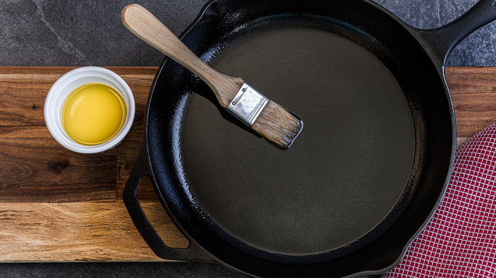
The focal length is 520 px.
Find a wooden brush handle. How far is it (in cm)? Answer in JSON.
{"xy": [178, 51], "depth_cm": 50.5}
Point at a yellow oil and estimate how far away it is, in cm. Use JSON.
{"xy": [93, 113], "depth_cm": 53.4}
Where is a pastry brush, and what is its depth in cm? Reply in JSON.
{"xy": [217, 81], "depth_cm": 52.4}
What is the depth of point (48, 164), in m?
0.55
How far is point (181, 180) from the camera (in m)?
0.56
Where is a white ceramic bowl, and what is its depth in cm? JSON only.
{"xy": [70, 86], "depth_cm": 52.4}
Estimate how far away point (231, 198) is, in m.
0.55
